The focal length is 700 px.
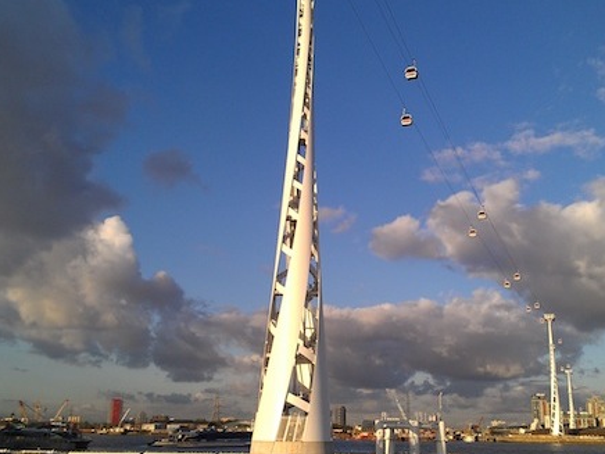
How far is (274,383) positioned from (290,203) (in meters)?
17.1

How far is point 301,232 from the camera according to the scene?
6492cm

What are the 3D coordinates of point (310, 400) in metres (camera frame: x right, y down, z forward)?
(0.70, 15.58, 62.36)

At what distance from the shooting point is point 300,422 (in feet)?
206

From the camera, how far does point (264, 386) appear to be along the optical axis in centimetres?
6308

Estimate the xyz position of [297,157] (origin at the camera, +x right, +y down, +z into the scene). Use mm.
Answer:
(-441, -6653, 67113)

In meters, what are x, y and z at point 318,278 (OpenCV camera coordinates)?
(1.54, 4.91, 66.39)

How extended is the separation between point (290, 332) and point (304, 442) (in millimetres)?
9901

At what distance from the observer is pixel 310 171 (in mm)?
66900

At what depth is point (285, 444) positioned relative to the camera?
204 ft

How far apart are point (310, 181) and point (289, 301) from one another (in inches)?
464

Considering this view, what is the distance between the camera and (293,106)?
6859 centimetres

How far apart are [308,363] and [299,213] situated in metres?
13.9

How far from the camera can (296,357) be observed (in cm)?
6349

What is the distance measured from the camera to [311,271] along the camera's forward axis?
66.7 m

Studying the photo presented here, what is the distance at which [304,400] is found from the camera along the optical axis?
207 feet

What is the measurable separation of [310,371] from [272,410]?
16.4 feet

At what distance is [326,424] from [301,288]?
42.4 feet
